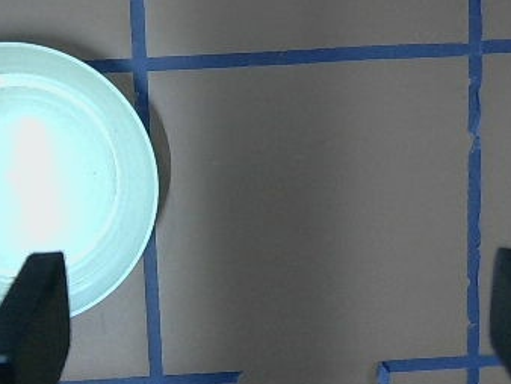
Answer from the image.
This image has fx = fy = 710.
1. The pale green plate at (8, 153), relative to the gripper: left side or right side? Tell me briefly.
Left, judging by the image.
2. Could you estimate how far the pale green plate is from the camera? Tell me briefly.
It's about 49cm away.
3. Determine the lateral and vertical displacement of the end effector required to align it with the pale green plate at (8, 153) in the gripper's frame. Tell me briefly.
You'd move 17cm left and 7cm down.
